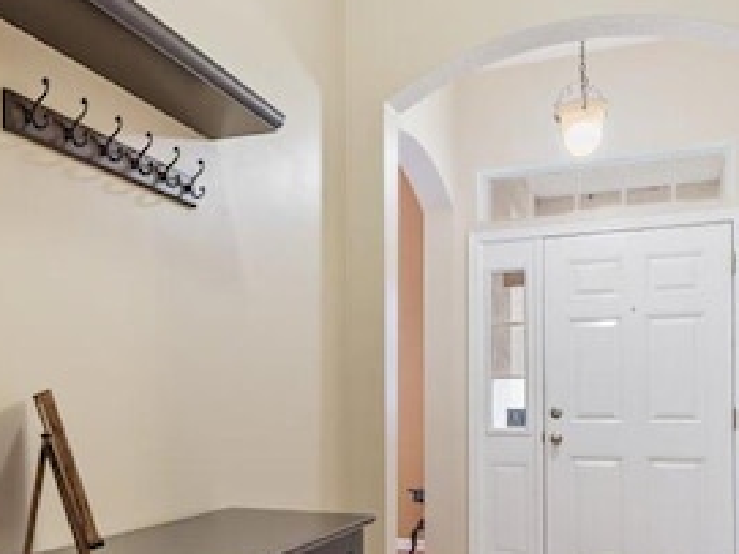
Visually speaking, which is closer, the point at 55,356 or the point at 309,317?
the point at 55,356

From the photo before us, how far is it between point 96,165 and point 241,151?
2.37ft

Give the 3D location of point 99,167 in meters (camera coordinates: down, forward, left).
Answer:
(-0.23, 1.75, 0.58)

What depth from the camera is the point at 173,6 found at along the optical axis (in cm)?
215

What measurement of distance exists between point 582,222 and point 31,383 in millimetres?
3892

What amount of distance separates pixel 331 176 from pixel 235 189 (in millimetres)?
815

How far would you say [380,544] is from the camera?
3055 millimetres

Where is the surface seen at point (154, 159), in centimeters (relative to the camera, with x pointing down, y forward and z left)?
(-27, 196, 51)

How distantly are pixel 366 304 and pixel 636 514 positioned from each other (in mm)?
2381

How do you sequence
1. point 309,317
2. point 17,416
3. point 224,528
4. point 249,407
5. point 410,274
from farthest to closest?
1. point 410,274
2. point 309,317
3. point 249,407
4. point 224,528
5. point 17,416

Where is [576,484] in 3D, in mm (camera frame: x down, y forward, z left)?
(1170, 4765, -1128)

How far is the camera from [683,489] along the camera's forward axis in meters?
4.62

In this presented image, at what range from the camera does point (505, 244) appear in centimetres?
502

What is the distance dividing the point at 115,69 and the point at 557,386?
366 cm

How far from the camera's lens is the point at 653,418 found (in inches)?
185

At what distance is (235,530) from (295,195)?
50.7 inches

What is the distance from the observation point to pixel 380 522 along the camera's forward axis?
3.06 metres

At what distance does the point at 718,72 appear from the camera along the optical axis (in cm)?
487

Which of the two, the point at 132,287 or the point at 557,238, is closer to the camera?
the point at 132,287

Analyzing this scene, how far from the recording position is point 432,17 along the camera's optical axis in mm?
3298

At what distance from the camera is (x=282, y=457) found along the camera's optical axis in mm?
2527

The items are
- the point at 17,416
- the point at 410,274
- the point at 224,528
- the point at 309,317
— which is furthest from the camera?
the point at 410,274
